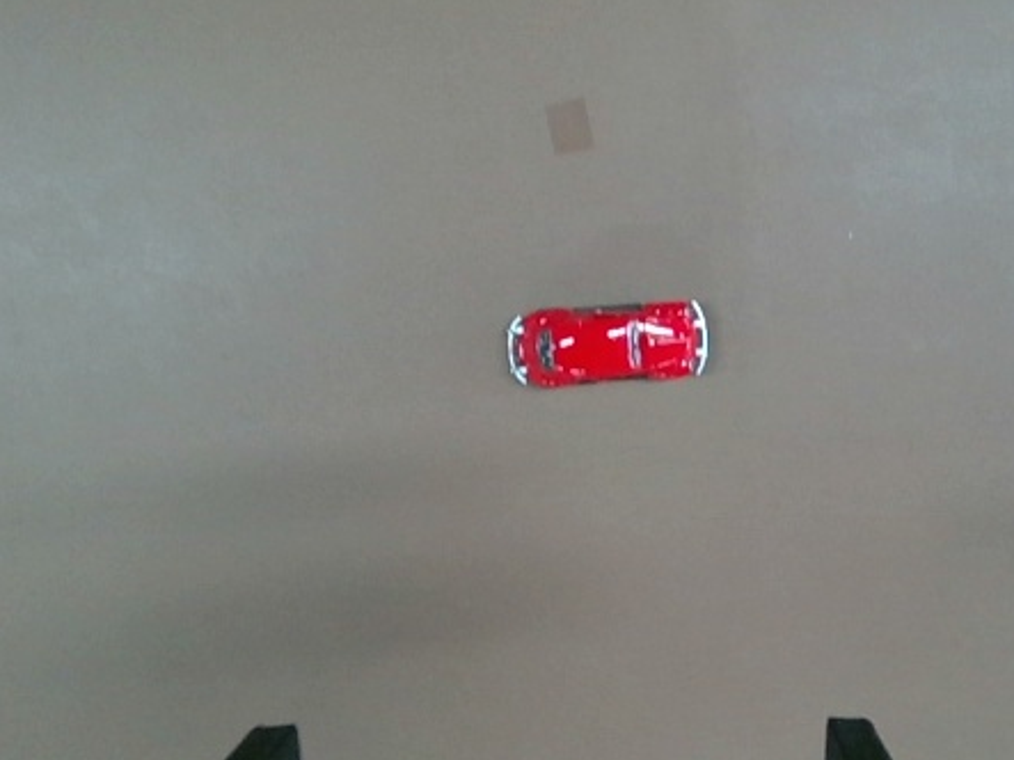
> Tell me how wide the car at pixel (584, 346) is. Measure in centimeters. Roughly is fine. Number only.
4
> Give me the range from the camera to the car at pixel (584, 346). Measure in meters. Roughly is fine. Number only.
0.51
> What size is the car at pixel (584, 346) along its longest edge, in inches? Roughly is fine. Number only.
5
